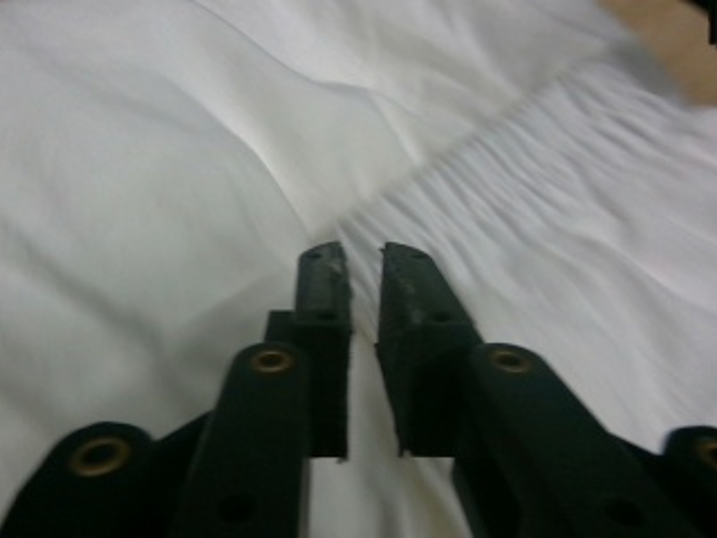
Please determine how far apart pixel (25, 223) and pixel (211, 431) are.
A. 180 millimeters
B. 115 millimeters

A

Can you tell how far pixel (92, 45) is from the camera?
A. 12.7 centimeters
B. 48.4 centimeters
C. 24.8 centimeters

C

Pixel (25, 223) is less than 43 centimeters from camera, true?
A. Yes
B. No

A

